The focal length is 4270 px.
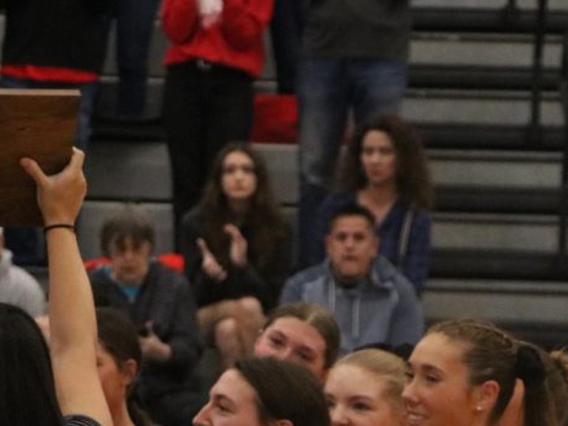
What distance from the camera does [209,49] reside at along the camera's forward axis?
20.0m

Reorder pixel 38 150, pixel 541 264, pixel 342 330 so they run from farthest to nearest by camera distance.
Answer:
1. pixel 541 264
2. pixel 342 330
3. pixel 38 150

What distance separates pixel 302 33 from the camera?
21394 mm

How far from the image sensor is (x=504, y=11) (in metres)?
23.1

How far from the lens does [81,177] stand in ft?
25.9

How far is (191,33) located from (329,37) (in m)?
0.66

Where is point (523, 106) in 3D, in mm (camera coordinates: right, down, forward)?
(1256, -560, 22543)

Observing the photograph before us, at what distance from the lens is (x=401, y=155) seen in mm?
18422

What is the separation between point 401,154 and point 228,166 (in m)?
0.77

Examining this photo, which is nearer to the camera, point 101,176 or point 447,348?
point 447,348

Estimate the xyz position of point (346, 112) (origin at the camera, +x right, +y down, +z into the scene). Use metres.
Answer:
(0.30, -0.48, 20.27)

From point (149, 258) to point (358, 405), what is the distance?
7132 millimetres

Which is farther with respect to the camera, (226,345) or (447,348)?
(226,345)

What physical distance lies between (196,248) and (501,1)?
18.2 ft

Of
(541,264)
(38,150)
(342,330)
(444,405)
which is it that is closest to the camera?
(38,150)

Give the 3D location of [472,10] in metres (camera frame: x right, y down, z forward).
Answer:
(1.03, -1.10, 23.36)

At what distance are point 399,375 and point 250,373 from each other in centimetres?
92

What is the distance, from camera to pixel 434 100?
22.5 metres

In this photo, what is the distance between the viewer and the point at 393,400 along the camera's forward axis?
35.3ft

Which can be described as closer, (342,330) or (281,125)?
(342,330)

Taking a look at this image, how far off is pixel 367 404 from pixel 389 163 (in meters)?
7.70

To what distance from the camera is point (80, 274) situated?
7.91m

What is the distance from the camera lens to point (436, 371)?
369 inches
